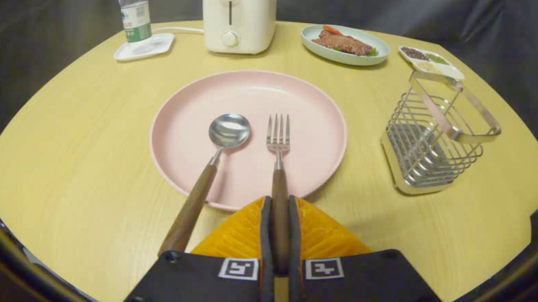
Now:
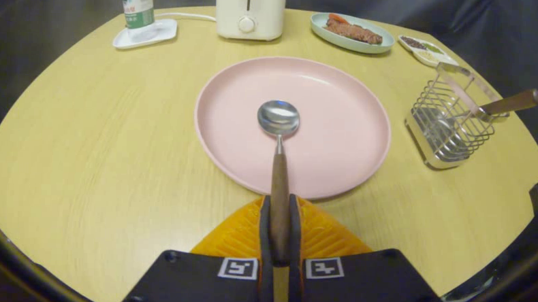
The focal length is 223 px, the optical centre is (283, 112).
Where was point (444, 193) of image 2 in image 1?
[412, 223]
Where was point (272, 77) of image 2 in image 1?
[241, 90]
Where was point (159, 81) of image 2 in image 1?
[142, 93]
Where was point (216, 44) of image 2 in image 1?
[204, 58]
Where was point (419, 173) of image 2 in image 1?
[384, 199]
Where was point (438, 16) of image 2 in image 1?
[447, 25]
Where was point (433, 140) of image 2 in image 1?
[405, 162]
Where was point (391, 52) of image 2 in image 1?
[386, 64]
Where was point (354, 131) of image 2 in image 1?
[311, 148]
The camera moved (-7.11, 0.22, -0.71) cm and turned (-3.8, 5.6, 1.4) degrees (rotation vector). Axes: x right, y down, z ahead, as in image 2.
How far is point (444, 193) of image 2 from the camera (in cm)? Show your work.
Same point in image 1: (412, 223)
Lens distortion: too large to triangulate
Estimated depth ≈ 18.3 cm
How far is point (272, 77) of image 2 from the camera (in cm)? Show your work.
Same point in image 1: (241, 90)
Lens distortion: too large to triangulate
Estimated depth ≈ 29.4 cm
